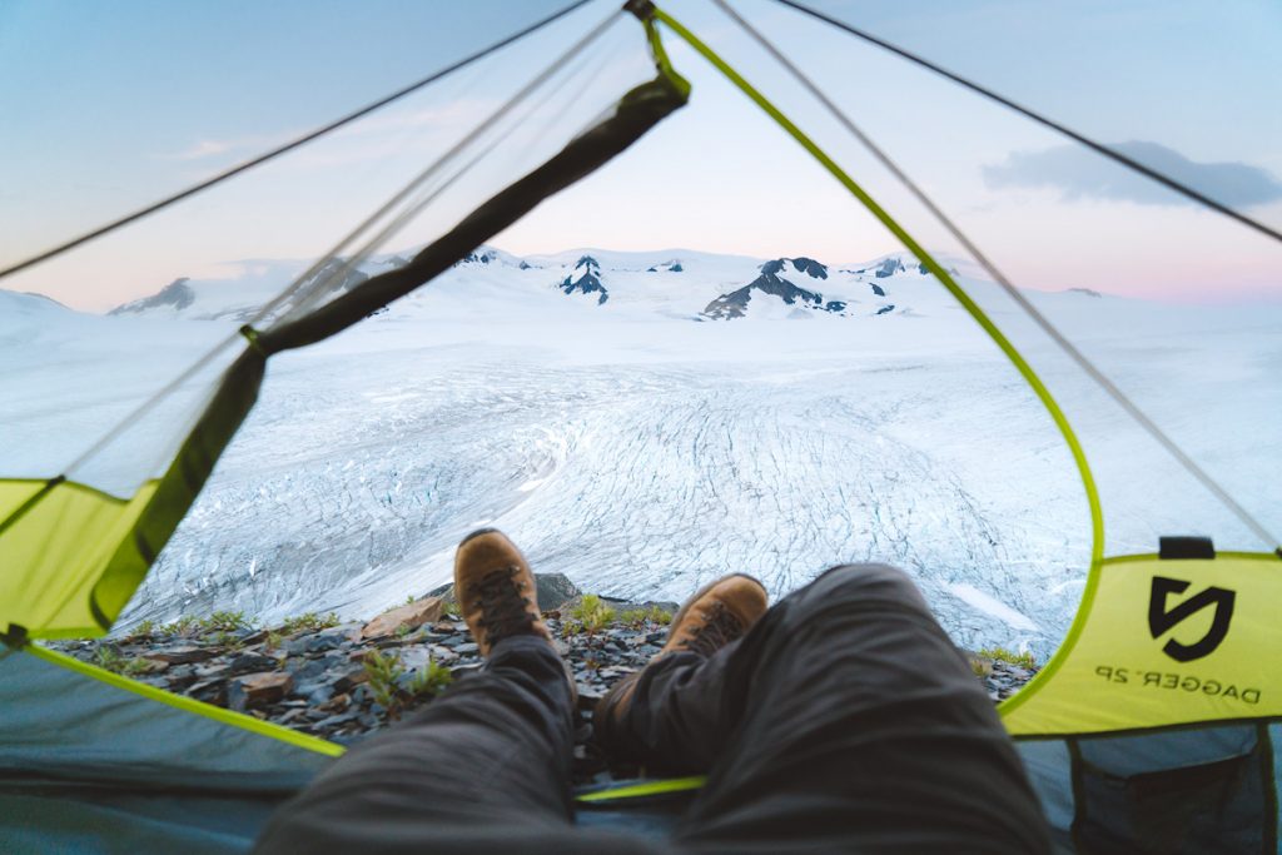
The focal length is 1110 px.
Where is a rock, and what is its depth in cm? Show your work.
Position in the image: (403, 619)
Opposite edges: (361, 634), (443, 604)
Size in pixels = sqrt((443 - 361)**2 + (634 - 604)**2) = 87 px
Physical size ~ 16.5 cm
Distance from the camera = focal length * physical size / size in pixels = 1110 * 16.5 / 87 = 210.5 cm
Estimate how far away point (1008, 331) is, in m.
1.55
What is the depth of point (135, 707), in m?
1.53
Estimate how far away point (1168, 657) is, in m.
1.46
